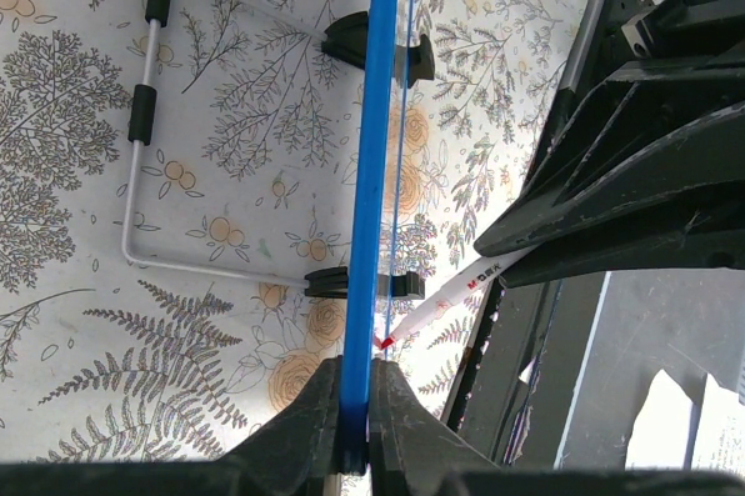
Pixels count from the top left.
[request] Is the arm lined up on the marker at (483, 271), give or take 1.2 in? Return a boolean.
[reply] False
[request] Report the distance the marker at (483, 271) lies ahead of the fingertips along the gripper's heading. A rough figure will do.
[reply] Approx. 6 cm.
